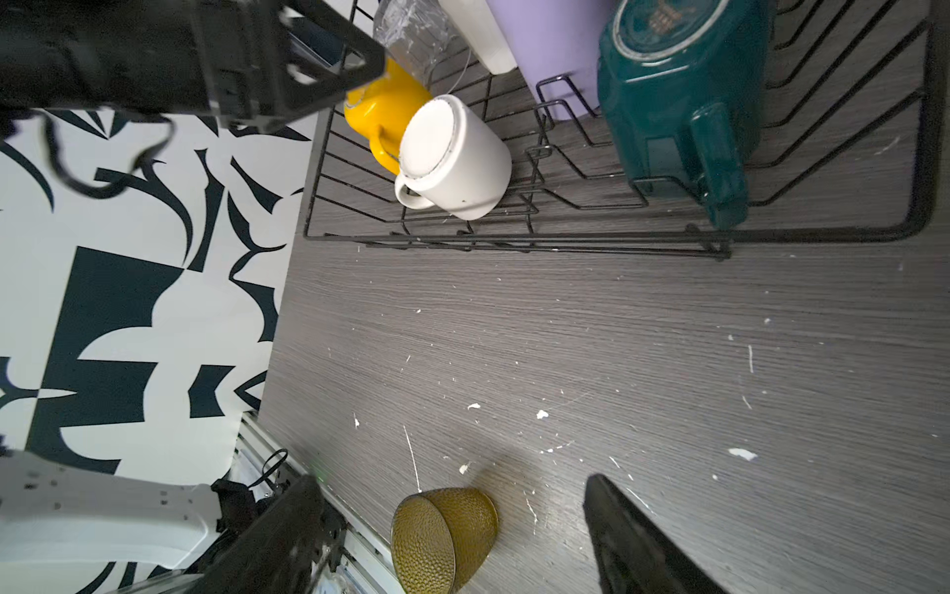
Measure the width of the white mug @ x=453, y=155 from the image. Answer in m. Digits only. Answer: 0.105
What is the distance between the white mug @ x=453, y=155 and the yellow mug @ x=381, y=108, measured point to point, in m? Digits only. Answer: 0.123
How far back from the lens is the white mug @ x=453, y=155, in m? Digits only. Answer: 0.274
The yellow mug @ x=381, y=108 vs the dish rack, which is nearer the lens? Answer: dish rack
